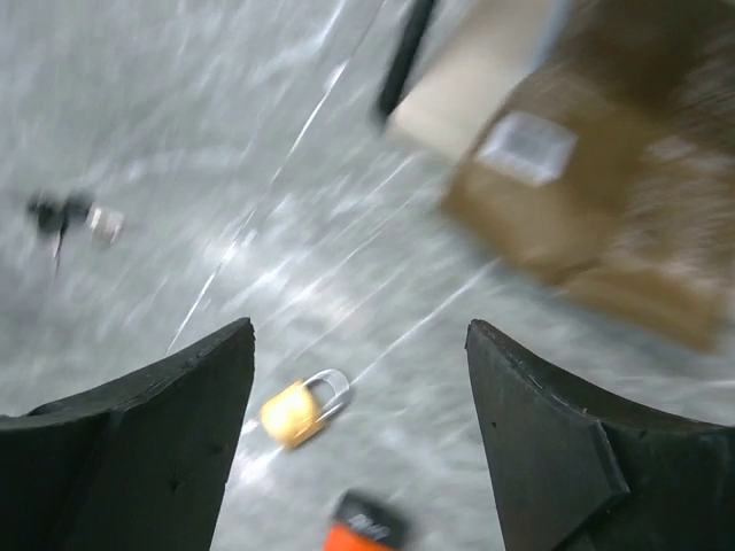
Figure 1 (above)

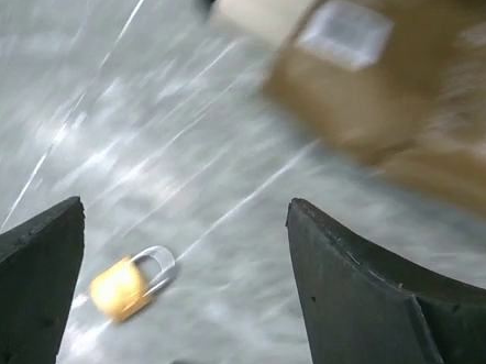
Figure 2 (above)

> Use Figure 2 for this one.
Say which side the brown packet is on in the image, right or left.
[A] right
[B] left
A
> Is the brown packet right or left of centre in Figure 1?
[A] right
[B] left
A
